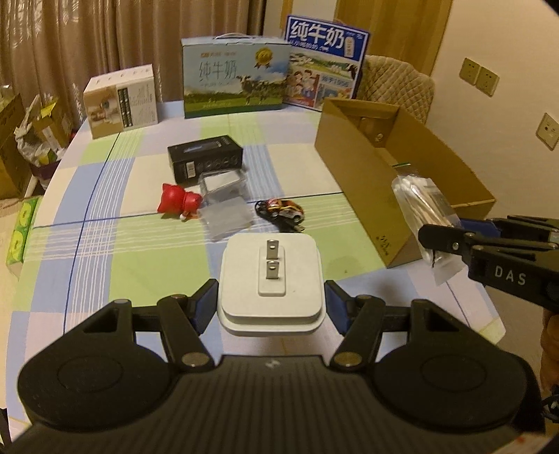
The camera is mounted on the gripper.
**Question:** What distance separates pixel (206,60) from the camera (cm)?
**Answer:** 52.7 cm.

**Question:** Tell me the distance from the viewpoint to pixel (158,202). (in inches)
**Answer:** 16.8 in.

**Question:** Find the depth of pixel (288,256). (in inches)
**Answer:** 5.9 in.

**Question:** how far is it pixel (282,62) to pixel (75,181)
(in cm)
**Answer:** 58.0 cm.

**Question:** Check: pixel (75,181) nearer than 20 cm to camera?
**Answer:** No.

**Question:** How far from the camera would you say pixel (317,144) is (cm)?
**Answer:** 57.3 cm.

